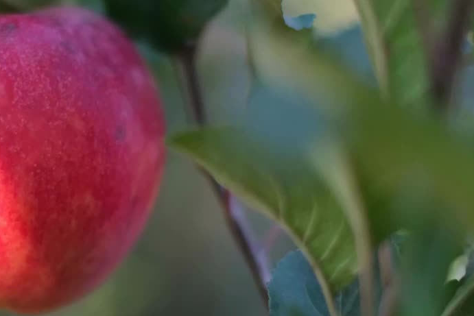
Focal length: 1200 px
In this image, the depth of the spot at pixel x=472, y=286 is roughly 25 cm.
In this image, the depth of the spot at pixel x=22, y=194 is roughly 28 cm.
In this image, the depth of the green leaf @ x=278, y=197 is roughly 25 cm.
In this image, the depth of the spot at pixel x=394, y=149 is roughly 17 cm.
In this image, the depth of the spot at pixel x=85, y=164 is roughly 28 cm.
